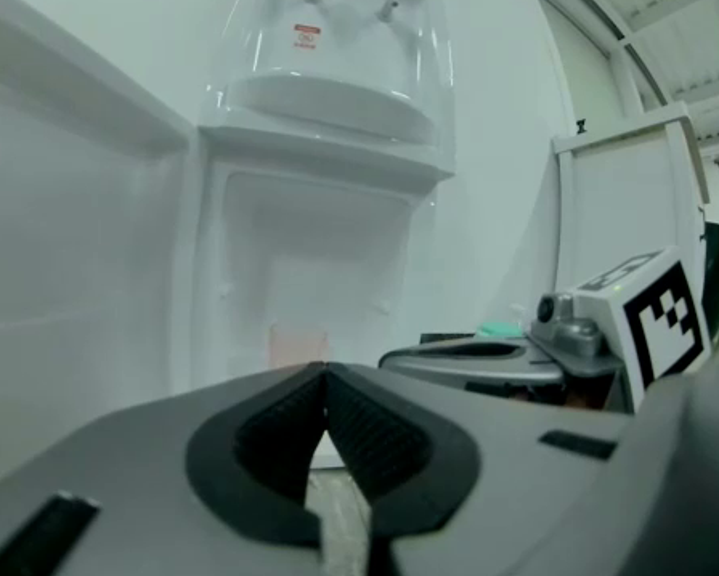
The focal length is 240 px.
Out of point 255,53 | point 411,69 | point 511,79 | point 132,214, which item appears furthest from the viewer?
point 511,79

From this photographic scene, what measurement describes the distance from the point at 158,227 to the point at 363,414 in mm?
234

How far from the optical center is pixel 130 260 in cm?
15.9

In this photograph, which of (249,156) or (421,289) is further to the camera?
(421,289)

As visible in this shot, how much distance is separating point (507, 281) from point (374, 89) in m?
0.649

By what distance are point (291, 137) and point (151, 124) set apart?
131 mm

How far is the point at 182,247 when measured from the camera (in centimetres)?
20.8

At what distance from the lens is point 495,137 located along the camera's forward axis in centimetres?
55.7

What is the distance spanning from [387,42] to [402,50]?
2.4 cm

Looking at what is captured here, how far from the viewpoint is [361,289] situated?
448 millimetres

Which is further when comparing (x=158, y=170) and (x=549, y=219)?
(x=549, y=219)

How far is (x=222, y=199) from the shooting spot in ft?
0.779

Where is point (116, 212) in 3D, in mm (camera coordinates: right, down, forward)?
(-197, -54, 133)

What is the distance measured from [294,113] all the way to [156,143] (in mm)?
135

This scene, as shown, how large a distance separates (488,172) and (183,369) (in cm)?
76.0

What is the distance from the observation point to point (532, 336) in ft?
0.574

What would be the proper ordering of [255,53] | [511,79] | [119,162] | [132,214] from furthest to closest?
[511,79], [255,53], [132,214], [119,162]

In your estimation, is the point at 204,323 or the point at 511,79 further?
the point at 511,79

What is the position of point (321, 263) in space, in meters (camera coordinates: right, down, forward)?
(-0.068, -0.043, 0.430)

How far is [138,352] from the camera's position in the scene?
0.183 meters

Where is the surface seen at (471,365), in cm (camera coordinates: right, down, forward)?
(6.9, 4.9, 14.7)

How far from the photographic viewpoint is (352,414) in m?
0.093

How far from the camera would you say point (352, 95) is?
7.35 inches
